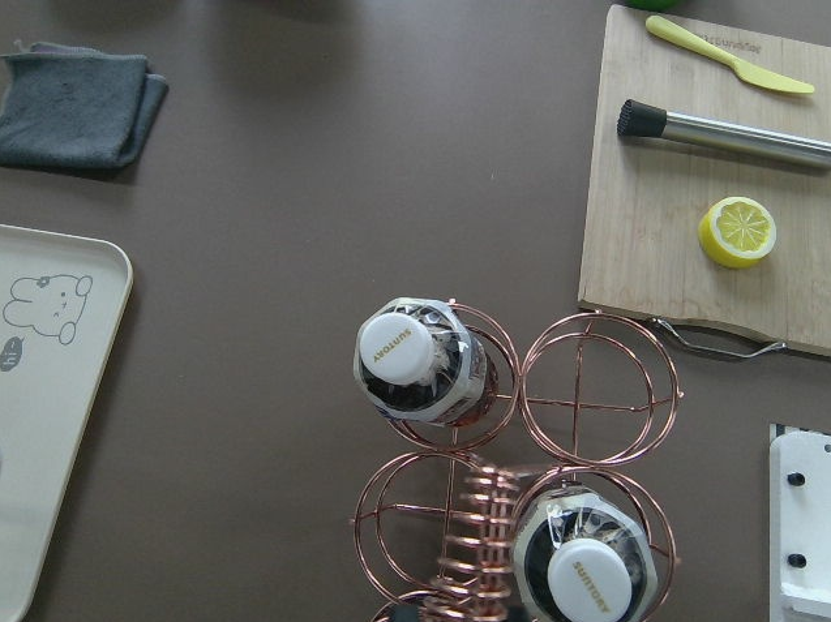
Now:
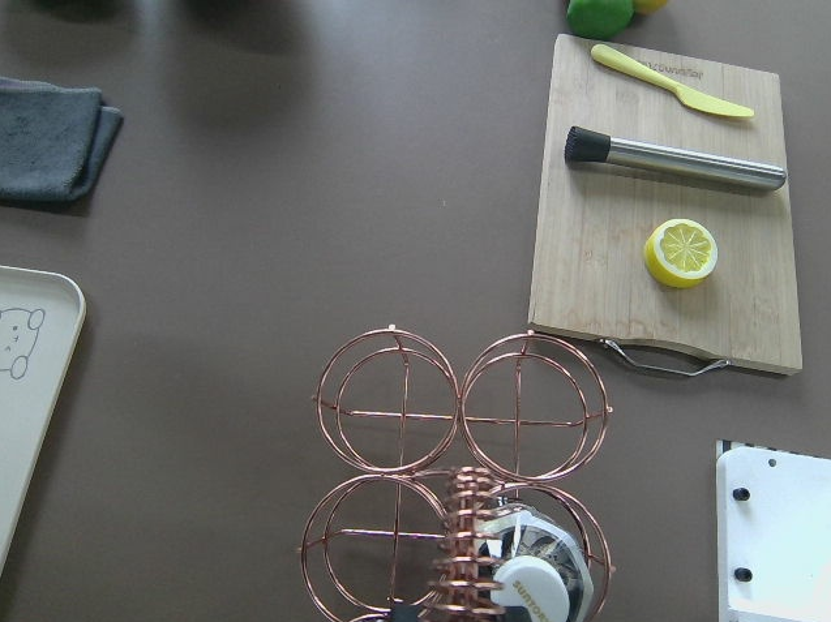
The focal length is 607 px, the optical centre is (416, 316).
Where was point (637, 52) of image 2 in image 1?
[692, 25]
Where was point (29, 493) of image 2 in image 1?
[78, 459]
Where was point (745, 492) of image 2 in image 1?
[800, 477]
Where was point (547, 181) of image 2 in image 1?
[598, 156]
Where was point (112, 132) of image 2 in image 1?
[158, 100]
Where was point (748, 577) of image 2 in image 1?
[802, 562]
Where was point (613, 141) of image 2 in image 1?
[670, 116]
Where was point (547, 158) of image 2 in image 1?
[598, 132]
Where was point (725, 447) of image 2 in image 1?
[779, 431]
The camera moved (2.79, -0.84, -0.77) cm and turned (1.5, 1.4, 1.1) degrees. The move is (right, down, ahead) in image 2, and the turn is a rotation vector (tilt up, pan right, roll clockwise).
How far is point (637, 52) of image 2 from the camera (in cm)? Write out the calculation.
In image 1: (692, 25)
Lens distortion: small
Corrected for the turn = (692, 25) rotated by (-1.5, -1.4, -1.1) degrees = (666, 42)
Disparity in x = 666 − 637 = 29 px
Pixels from centre = 666 − 416 = 250 px
Depth = (focal length × move right − pixels from centre × move ahead) / disparity = (607 × 2.79 − 250 × (-0.77)) / 29 = (1693.53 − (-192.5)) / 29 = 1886.03 / 29 = 65.0 cm
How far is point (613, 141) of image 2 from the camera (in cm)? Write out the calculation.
In image 1: (670, 116)
Lens distortion: small
Corrected for the turn = (670, 116) rotated by (-1.5, -1.4, -1.1) degrees = (647, 131)
Disparity in x = 647 − 613 = 34 px
Pixels from centre = 647 − 416 = 231 px
Depth = (focal length × move right − pixels from centre × move ahead) / disparity = (607 × 2.79 − 231 × (-0.77)) / 34 = (1693.53 − (-177.87)) / 34 = 1871.4 / 34 = 55.0 cm
